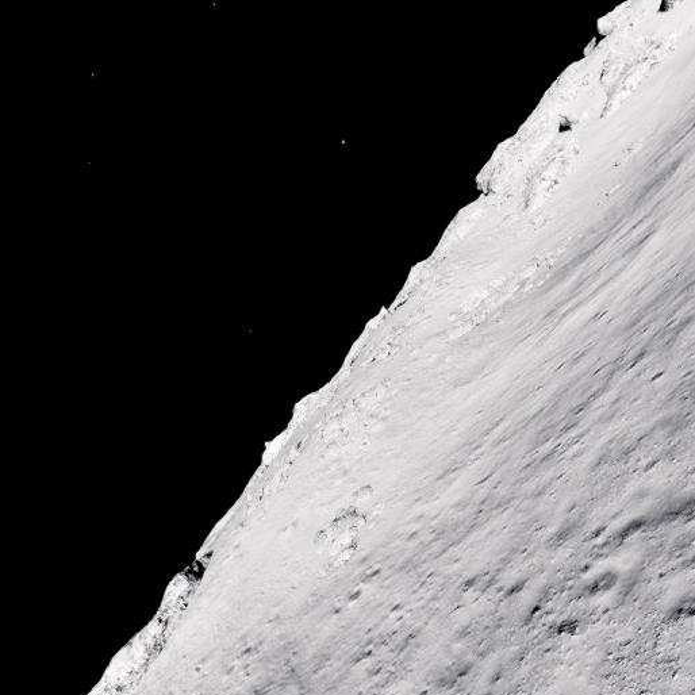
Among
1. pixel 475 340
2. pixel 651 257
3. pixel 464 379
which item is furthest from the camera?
pixel 475 340

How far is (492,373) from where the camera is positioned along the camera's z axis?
23.2 m

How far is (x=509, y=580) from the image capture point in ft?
32.4

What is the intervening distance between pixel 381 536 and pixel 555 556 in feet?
35.6

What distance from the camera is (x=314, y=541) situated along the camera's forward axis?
78.3ft

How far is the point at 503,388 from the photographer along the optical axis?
20696 millimetres

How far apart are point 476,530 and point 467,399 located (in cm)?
1102

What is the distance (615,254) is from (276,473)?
3017 cm

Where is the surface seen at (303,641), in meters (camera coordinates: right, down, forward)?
(-1.75, 12.03, 16.94)

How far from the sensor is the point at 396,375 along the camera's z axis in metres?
34.1

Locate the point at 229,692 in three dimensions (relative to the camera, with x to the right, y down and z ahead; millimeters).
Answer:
(-5163, 15257, 18310)

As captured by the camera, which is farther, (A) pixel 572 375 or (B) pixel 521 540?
(A) pixel 572 375

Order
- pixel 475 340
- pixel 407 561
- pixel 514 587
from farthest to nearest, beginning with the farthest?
pixel 475 340
pixel 407 561
pixel 514 587

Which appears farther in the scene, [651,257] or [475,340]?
[475,340]

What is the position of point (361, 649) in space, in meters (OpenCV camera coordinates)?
(0.49, 9.71, 13.18)

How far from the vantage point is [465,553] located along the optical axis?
1246 cm

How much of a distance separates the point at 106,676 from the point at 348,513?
2292cm

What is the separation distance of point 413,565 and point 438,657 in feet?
15.9

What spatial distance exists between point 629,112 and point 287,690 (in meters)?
58.1

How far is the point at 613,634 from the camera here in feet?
21.4

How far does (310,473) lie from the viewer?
3246 centimetres

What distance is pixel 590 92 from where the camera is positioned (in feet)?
195

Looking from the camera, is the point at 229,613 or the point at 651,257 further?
the point at 229,613
